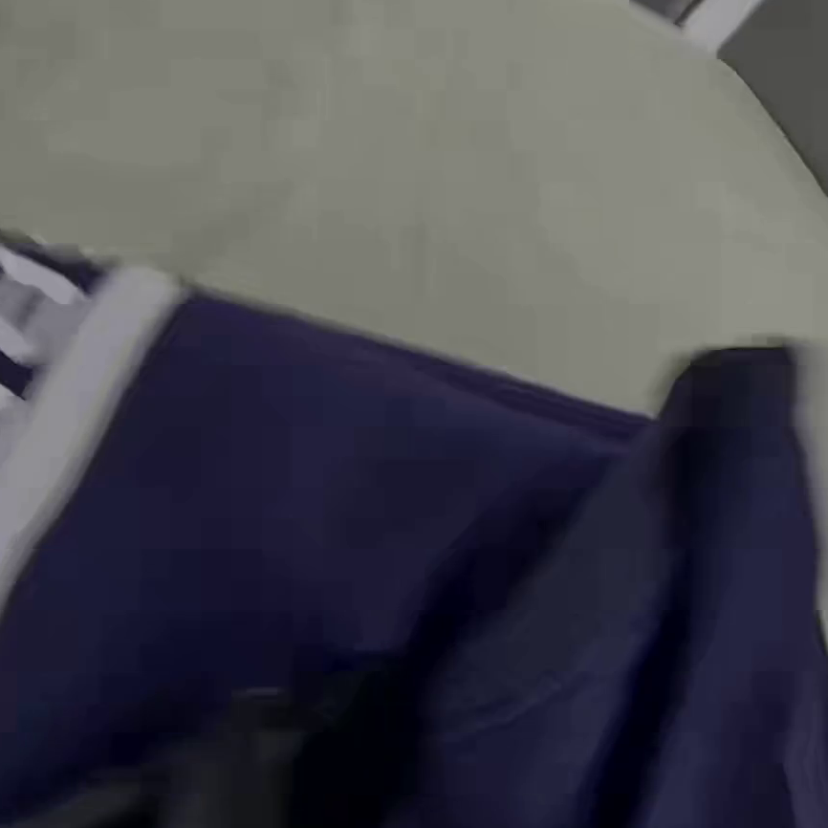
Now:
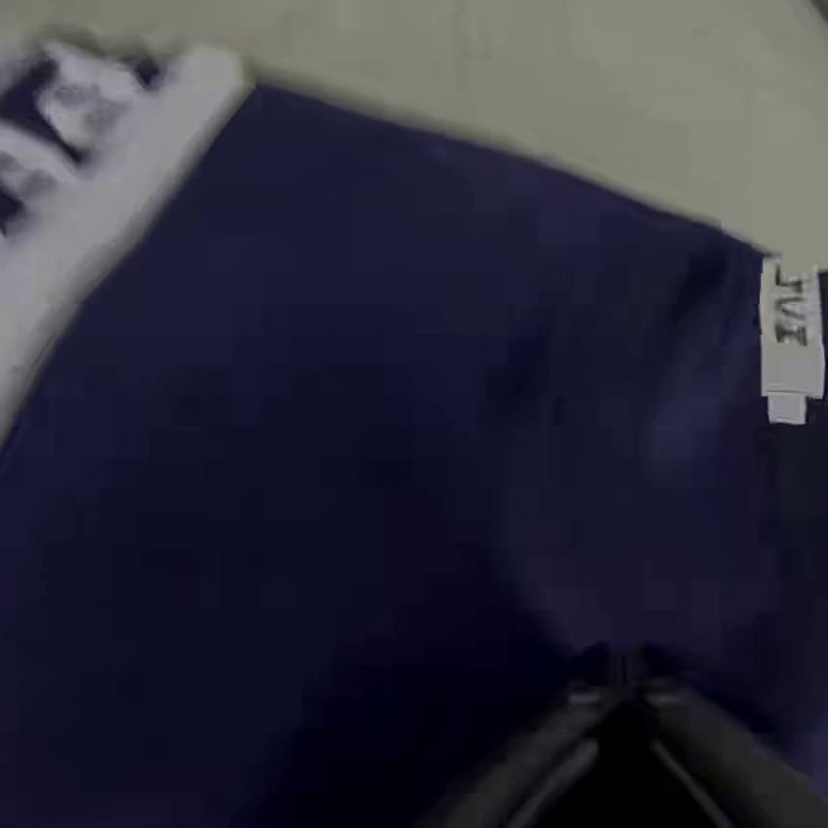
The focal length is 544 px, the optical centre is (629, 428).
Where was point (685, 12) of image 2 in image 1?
[659, 176]
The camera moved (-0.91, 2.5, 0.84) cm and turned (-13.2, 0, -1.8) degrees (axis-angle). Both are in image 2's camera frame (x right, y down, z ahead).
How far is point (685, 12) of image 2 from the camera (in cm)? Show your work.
Match in image 1: (659, 176)
Lens distortion: too large to triangulate
Depth by eye ≈ 27.0 cm
